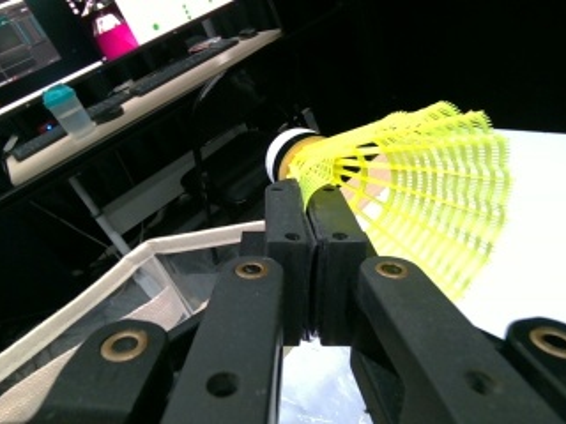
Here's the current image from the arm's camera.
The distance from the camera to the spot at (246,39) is 142.1 cm.
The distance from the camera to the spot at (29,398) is 22.8 cm.
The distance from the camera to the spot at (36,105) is 140.1 cm.
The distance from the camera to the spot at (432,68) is 129.8 cm.
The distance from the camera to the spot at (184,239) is 21.9 cm.
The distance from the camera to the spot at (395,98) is 147.4 cm.
